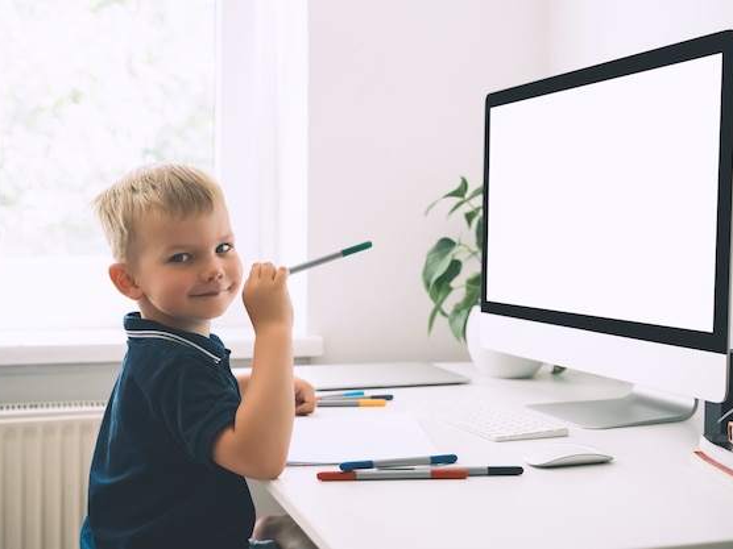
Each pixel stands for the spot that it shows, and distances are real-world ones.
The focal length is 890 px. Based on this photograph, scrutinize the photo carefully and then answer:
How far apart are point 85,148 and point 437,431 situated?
1.27 meters

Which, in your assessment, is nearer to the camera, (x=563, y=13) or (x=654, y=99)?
(x=654, y=99)

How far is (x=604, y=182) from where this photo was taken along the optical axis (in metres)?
1.27

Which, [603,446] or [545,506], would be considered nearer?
[545,506]

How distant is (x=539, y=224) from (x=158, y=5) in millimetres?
1211

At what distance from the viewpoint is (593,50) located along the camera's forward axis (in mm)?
1914

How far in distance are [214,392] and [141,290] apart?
0.62 ft

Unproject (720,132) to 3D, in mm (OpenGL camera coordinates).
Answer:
(426, 172, -1062)

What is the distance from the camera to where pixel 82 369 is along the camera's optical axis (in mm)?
1878

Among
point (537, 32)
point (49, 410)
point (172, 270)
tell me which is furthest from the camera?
point (537, 32)

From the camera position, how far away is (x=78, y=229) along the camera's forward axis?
2124mm

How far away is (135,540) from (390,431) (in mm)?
359

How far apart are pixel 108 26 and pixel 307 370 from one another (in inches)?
39.5

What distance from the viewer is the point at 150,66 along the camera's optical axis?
2.15 m

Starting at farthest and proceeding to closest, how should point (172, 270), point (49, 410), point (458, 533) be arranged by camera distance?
point (49, 410) → point (172, 270) → point (458, 533)

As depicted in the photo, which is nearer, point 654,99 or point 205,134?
point 654,99

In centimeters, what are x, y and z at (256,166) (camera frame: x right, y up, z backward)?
(-27, 27, -221)

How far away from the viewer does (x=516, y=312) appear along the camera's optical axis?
4.85 ft

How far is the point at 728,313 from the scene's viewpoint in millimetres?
1044

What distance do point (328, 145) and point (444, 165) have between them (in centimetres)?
28

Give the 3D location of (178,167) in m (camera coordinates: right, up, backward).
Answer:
(-0.24, 0.13, -1.12)

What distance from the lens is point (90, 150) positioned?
6.97 ft

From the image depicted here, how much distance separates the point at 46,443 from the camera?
1789mm
